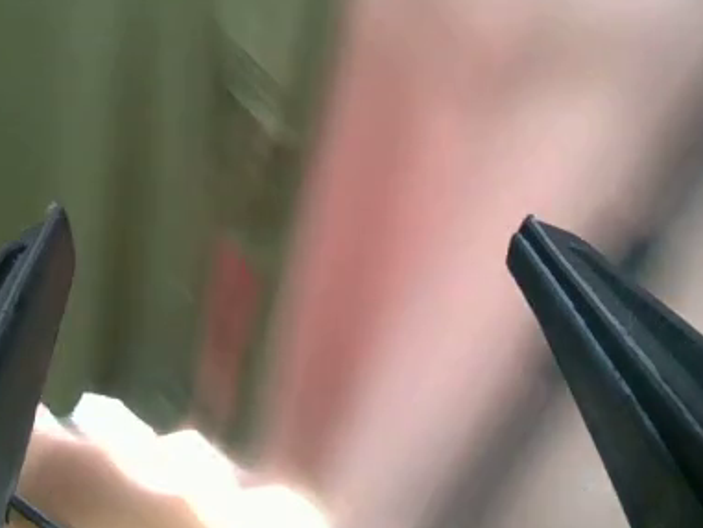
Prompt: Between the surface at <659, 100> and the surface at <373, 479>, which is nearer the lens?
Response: The surface at <659, 100>.

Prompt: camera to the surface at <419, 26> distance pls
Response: Approximately 20.5 in.

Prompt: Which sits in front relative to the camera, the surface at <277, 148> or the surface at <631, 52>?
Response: The surface at <631, 52>.

